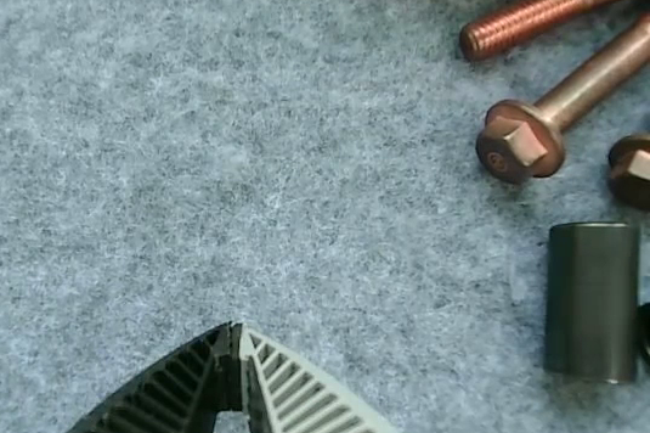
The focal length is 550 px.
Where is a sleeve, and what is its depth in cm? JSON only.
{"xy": [591, 299], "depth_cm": 11.7}
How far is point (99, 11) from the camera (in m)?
0.138
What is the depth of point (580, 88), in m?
0.123
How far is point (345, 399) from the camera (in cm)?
9.7
